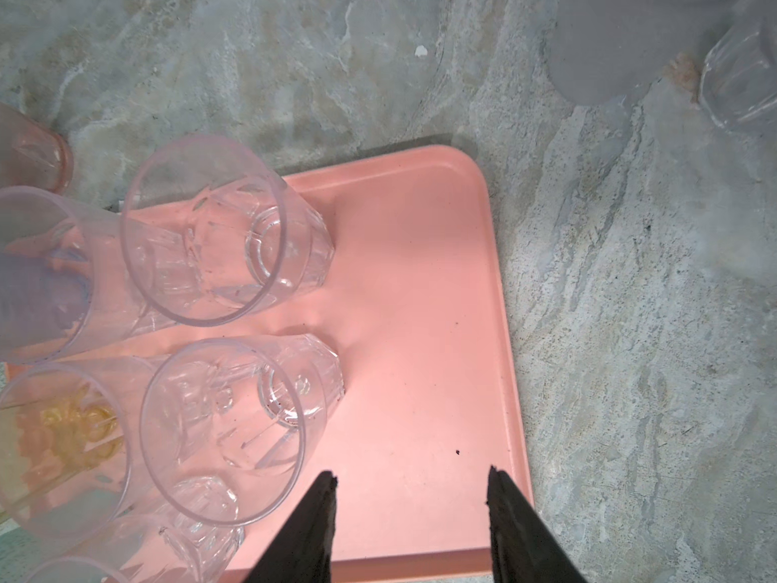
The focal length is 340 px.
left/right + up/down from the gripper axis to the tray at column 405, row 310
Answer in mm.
left by 1 millimetre, down by 27 millimetres
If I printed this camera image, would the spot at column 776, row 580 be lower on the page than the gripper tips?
yes
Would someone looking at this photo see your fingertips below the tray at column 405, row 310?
yes
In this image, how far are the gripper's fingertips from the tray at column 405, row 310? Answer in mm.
149 millimetres
